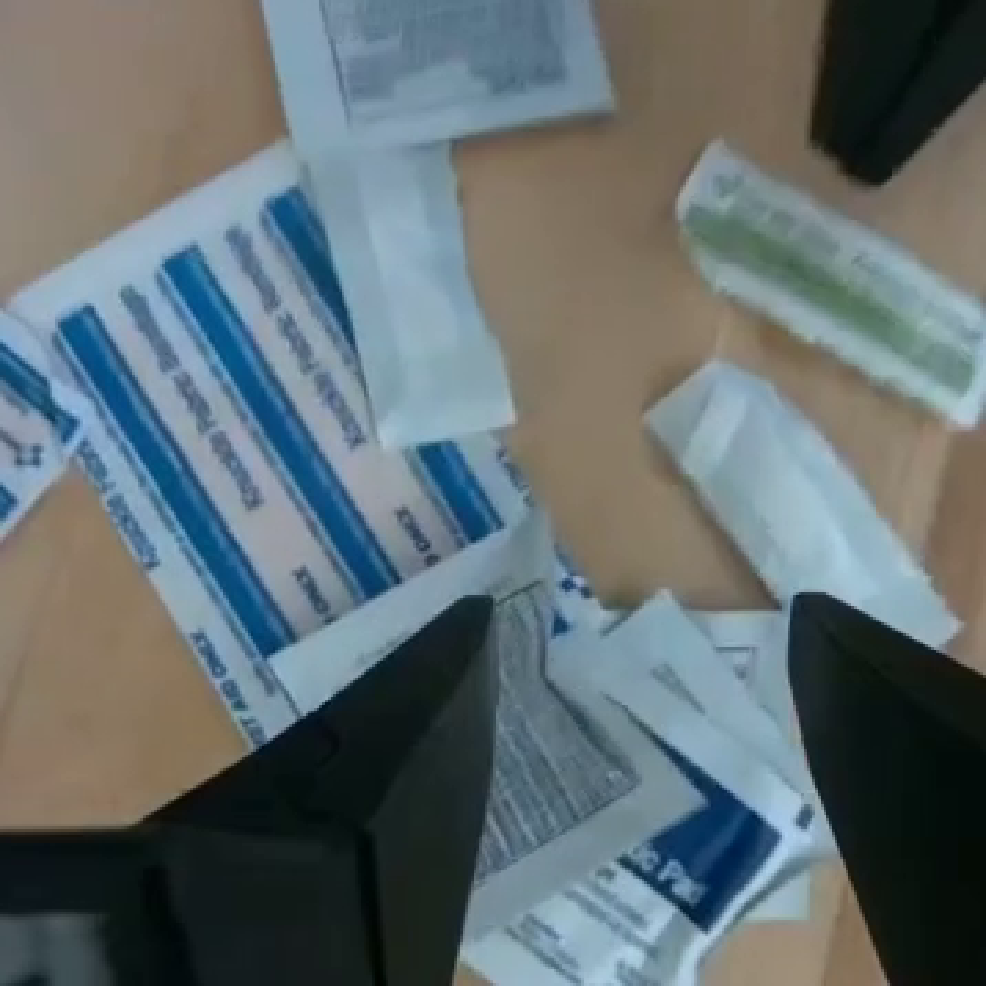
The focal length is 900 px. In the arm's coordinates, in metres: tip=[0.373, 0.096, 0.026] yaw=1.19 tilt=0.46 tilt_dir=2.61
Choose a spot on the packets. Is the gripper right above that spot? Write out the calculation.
Packets: pixel (532, 554)
Where the gripper would land: (628, 629)
Offset right in the picture ≈ -0.014 m
Offset up in the picture ≈ 0.012 m
Picture right, in the arm's axes = (cos(yaw), sin(yaw)) = (cos(1.19), sin(1.19)) = (0.372, 0.928)
Picture up, in the arm's axes = (-sin(yaw), cos(yaw)) = (-0.928, 0.372)
Move = offset right × picture right + offset up × picture up = -0.014 × (0.372, 0.928) + 0.012 × (-0.928, 0.372) = (-0.016, -0.009) m
Target = tip + move = (0.373, 0.096) + (-0.016, -0.009) = (0.357, 0.087) m
Length of the move = √((-0.016)² + (-0.009)²) = 0.018 m
Lined up (within 0.02 m)? 0.018 < 0.02, so yes
